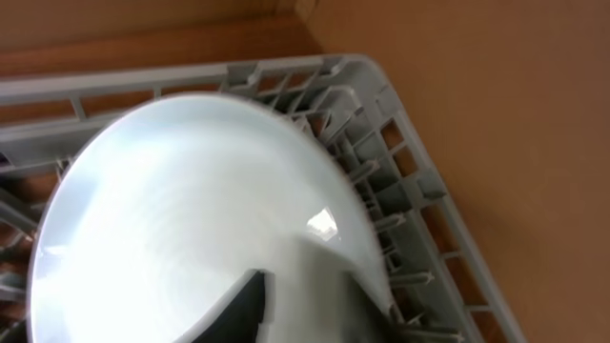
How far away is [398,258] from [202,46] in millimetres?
331

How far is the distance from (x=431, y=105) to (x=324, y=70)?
121 mm

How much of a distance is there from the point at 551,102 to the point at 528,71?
0.031 metres

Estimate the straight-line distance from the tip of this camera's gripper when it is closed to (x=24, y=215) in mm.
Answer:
218

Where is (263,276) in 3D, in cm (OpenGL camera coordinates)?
(-1.1, -2.9, -8.5)

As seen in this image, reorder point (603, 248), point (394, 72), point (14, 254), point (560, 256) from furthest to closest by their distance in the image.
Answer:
point (394, 72), point (560, 256), point (603, 248), point (14, 254)

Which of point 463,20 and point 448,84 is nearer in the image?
point 463,20

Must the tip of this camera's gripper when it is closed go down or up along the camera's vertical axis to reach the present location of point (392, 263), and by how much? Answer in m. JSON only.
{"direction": "down", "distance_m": 0.067}

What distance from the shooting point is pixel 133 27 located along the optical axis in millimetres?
325

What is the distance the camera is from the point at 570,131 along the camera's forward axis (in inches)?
9.76

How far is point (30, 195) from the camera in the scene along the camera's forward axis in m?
0.237

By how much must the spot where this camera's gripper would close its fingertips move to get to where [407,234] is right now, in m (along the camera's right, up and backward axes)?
(0.111, -0.033, -0.230)

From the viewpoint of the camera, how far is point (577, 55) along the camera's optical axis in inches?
9.06

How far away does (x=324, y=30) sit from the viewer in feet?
1.390

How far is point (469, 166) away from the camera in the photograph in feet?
1.043

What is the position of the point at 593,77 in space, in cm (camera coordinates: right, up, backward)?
(21.7, 6.9, -22.8)

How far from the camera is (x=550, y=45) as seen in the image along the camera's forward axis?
24.0 centimetres

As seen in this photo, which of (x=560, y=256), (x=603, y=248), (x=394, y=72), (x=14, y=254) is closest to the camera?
(x=14, y=254)

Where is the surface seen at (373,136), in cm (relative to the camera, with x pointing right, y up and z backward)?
(7.9, 3.8, -34.5)

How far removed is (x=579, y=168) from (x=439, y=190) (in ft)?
0.352

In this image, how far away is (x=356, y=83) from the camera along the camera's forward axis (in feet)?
1.105

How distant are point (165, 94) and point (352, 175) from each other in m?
0.182

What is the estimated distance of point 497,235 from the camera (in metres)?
0.320

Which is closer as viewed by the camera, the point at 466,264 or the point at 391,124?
the point at 466,264

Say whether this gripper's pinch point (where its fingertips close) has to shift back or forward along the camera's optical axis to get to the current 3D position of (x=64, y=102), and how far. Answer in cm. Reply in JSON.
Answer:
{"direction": "forward", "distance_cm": 11.8}

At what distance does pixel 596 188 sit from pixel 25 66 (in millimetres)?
502

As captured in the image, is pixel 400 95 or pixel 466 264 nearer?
pixel 466 264
